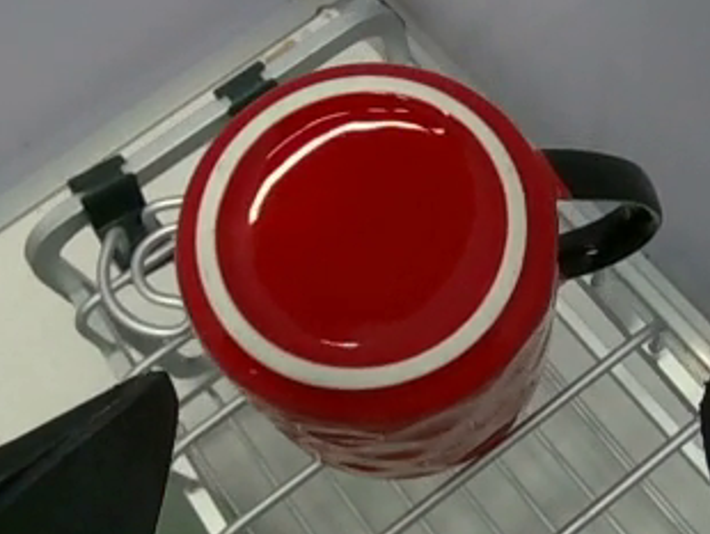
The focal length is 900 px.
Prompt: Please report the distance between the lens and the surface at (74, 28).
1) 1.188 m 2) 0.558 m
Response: 2)

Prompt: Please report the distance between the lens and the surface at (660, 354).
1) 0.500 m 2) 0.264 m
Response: 1)

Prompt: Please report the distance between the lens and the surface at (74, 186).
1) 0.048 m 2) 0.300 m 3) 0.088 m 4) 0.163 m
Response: 2)

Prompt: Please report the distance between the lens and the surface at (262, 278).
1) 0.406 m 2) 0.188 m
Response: 2)

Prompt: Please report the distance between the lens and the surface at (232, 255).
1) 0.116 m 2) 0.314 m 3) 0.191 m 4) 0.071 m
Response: 3)

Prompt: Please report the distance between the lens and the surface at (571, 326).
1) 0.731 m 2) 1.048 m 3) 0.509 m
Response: 3)

